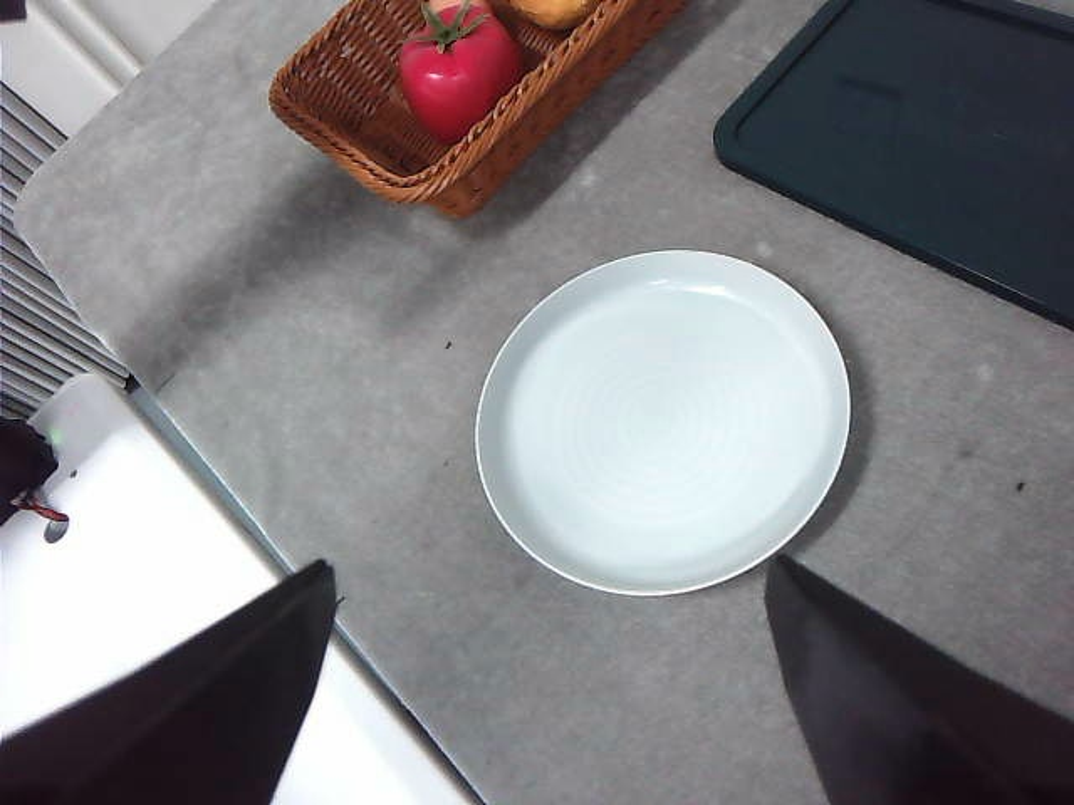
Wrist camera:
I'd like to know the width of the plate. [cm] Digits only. 18.5
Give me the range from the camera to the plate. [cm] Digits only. 38.4
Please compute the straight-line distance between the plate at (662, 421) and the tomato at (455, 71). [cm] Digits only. 25.3
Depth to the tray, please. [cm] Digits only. 40.3
